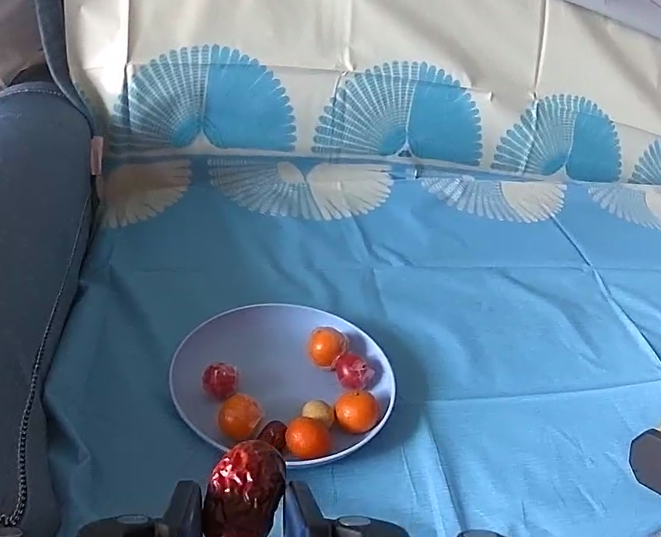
1. Is it the spot at pixel (533, 294) or the spot at pixel (365, 409) that's closer to the camera?
The spot at pixel (365, 409)
2. What's the distance to the spot at pixel (110, 88) from the camera position?
74.8 cm
3. Is the spot at pixel (241, 294) nearer than 35 cm to the camera or not?
No
4. What's the depth of the spot at pixel (218, 111) in this frame?
79.8 cm
5. the depth at the spot at pixel (93, 195)?
75.1 cm
6. Tell me the distance between the camera and the spot at pixel (243, 100).
80.1 cm
